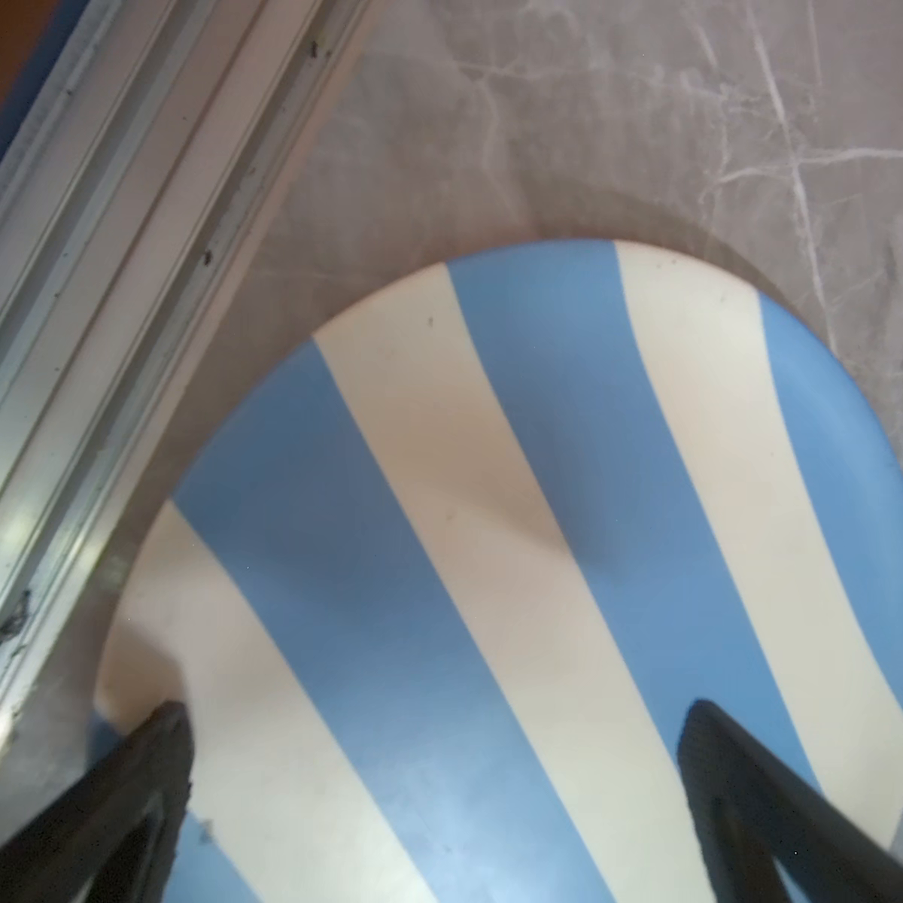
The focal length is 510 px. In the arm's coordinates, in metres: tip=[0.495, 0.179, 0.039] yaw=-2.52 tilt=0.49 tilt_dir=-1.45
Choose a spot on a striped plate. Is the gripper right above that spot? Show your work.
Striped plate: at (550, 509)
Going straight down, the gripper lands at: (425, 689)
Offset right in the image ≈ 0.028 m
Offset up in the image ≈ 0.035 m
Image right, in the arm's axes = (cos(yaw), sin(yaw)) = (cos(-2.52), sin(-2.52)) = (-0.813, -0.582)
Image up, in the arm's axes = (-sin(yaw), cos(yaw)) = (0.582, -0.813)
Move = offset right * image right + offset up * image up = 0.028 * (-0.813, -0.582) + 0.035 * (0.582, -0.813) = (-0.002, -0.045) m
Goal = tip + move = (0.495, 0.179) + (-0.002, -0.045) = (0.493, 0.134) m
Distance to move = sqrt((-0.002)^2 + (-0.045)^2) = 0.045 m
Lined up (within 0.02 m)? 0.045 >= 0.02, so no
